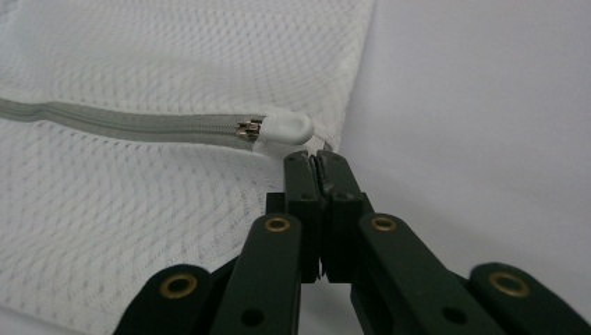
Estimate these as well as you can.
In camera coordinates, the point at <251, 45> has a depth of 20.2 cm.
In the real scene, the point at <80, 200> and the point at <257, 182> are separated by 10.1 cm, point to point.
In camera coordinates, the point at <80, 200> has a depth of 16.3 cm.
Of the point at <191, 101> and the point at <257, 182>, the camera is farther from the point at <191, 101>.
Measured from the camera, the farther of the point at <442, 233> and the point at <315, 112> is the point at <315, 112>.
